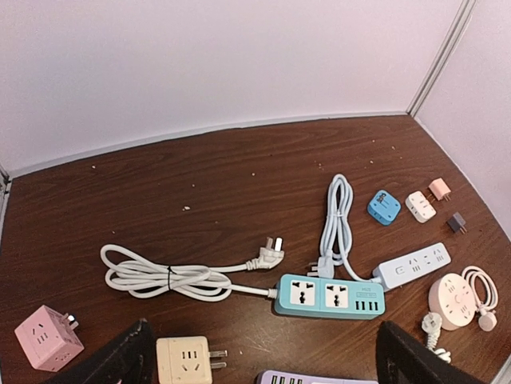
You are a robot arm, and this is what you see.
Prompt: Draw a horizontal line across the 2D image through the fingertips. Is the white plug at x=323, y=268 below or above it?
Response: The white plug at x=323, y=268 appears above the fingertips in the 2D image.

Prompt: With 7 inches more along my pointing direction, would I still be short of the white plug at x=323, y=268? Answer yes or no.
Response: yes

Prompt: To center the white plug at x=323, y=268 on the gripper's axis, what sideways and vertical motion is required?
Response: The gripper should go 3.2 inches to the right and 5.9 inches down.

